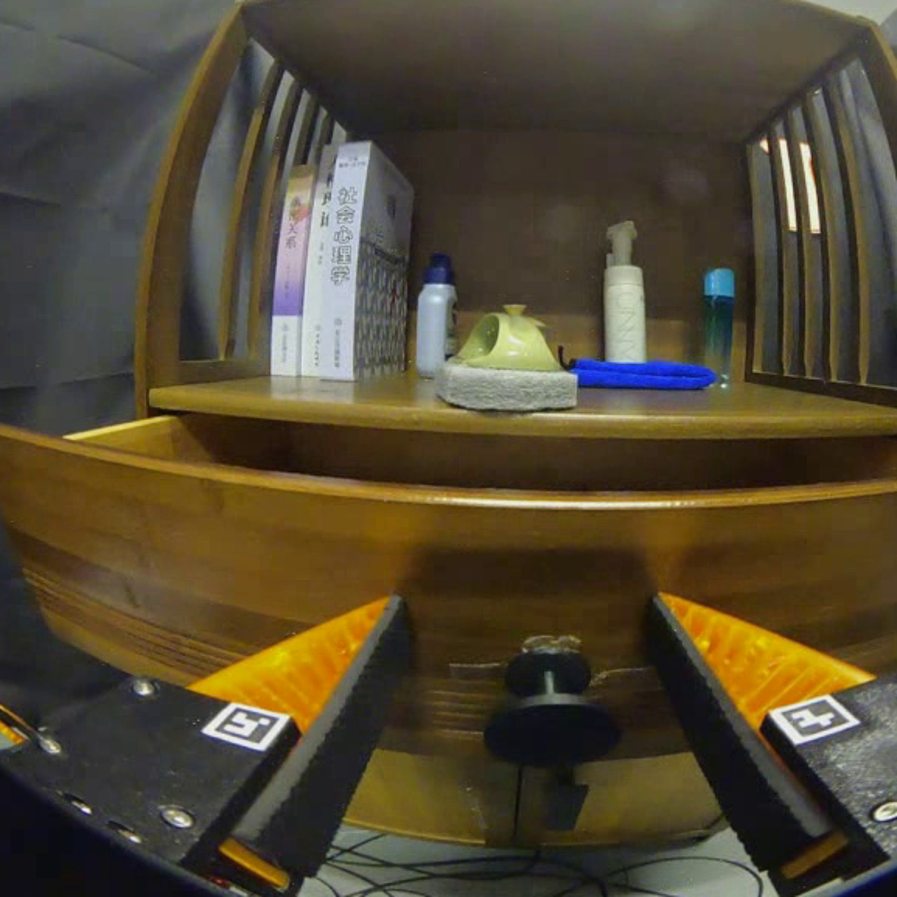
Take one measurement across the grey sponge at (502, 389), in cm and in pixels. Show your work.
True size: about 7.6 cm
Opposite edges: (438, 383), (575, 396)
Size in the image = sqrt((575 - 438)^2 + (396 - 383)^2) = 138 px
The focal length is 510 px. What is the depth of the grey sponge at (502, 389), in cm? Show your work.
Depth = focal length * true size / size in the image = 510 * 7.6 / 138 = 28.1 cm
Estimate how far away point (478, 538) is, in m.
0.141
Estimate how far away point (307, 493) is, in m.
0.142
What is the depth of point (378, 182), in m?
0.435
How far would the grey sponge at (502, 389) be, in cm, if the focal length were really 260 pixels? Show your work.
Depth = focal length * true size / size in the image = 260 * 7.6 / 138 = 14.3 cm
